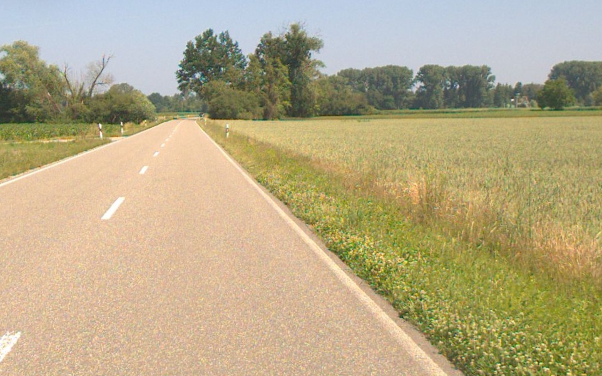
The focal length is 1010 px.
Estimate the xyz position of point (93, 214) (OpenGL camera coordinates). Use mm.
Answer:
(-3245, -404, -15654)

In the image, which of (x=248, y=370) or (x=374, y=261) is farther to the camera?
(x=374, y=261)

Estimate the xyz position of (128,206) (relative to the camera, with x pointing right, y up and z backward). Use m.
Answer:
(-2.91, -0.30, -16.95)

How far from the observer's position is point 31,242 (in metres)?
12.1

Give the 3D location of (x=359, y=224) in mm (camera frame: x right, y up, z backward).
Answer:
(713, -433, -12705)

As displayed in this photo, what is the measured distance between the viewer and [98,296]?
8669 mm

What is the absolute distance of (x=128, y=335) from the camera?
7.14 m

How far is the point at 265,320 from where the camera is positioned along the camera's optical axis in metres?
7.80

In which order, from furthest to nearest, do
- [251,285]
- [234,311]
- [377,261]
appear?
[377,261], [251,285], [234,311]

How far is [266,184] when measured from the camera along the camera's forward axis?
22.9 m

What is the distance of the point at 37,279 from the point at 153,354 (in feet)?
10.4

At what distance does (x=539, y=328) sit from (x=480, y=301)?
1133mm

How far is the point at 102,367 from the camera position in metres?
6.19

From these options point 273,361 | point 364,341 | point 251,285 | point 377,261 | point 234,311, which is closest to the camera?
point 273,361

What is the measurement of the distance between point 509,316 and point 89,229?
757 centimetres

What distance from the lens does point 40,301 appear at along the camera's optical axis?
8.34 metres

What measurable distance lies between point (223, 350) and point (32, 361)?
125cm

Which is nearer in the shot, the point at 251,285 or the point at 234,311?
the point at 234,311

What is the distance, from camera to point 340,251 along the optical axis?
471 inches

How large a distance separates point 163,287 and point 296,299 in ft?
4.07

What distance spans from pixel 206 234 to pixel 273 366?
715cm

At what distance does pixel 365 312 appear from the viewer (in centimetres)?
822

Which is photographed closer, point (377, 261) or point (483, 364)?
point (483, 364)
